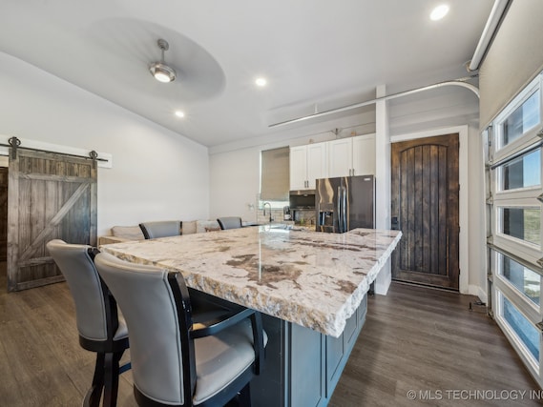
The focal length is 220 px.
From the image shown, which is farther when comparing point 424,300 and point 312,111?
point 312,111

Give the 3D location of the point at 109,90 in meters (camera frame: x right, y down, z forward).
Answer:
(-2.99, -2.10, 4.05)

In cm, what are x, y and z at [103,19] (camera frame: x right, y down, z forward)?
(-200, -220, 262)

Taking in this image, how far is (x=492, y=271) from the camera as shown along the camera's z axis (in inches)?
91.6

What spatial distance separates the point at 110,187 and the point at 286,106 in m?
3.82

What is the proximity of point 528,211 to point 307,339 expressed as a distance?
214cm

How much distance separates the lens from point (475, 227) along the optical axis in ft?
9.72

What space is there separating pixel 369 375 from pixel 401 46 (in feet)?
10.6

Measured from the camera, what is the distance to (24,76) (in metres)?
3.54

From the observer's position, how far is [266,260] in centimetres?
104

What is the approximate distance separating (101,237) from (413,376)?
4932 mm

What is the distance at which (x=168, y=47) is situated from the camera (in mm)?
2838

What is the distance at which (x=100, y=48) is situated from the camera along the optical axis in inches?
123

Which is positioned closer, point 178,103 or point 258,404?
point 258,404

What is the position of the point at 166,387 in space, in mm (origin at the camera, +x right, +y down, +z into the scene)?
(-335, 590, 700)

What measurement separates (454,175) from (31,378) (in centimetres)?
493

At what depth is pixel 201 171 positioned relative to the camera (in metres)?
6.20

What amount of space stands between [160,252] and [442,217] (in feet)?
12.1

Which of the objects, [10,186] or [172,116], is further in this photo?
[172,116]

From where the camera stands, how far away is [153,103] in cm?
433

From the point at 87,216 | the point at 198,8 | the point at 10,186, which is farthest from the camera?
the point at 87,216

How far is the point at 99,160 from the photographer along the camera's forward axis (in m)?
4.23

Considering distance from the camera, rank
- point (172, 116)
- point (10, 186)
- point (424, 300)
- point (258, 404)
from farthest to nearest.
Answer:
point (172, 116) → point (10, 186) → point (424, 300) → point (258, 404)
